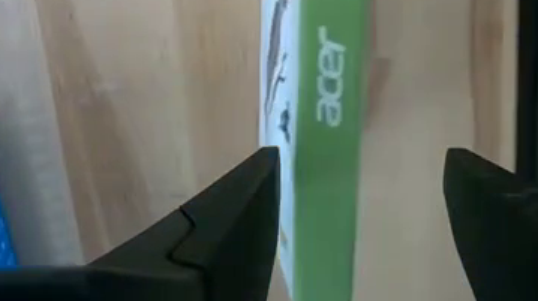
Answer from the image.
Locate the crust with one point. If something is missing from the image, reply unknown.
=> unknown
